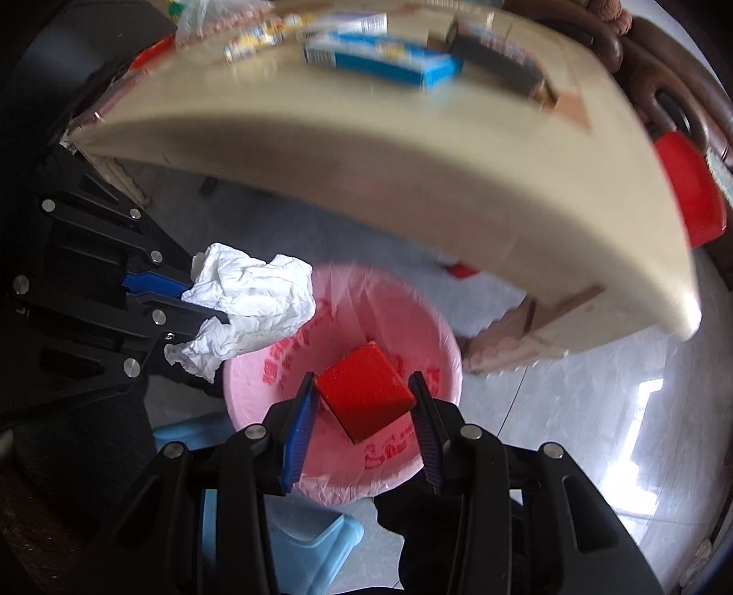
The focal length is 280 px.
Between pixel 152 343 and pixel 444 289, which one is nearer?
pixel 152 343

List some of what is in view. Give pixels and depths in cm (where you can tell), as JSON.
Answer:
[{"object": "snack wrapper", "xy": [252, 41]}, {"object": "small red box", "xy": [363, 396], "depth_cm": 9.9}, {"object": "blue box", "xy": [385, 57]}, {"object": "red chair", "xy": [691, 192]}, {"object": "tissue", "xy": [249, 306], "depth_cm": 14.0}, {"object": "dark box", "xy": [495, 44]}]

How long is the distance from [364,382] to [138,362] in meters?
0.09

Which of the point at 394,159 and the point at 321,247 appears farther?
the point at 321,247

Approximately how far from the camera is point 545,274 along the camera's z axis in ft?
0.55

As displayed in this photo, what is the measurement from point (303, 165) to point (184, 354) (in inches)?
5.66

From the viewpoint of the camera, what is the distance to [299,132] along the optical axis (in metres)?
0.15

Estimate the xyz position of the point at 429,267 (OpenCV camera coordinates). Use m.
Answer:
(0.147, -0.091, 0.613)

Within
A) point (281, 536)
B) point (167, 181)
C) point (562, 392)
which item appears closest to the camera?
point (281, 536)

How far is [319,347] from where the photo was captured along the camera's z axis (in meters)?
0.47

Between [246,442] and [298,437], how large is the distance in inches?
0.72

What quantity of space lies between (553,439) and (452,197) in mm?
617

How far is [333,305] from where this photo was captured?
0.38 meters

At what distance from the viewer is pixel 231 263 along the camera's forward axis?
135 mm

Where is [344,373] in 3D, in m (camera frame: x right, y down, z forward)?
(-0.007, 0.024, 0.102)

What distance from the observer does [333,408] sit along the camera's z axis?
9.7cm

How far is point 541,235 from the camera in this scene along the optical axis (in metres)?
0.13

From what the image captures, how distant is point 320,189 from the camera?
0.634ft
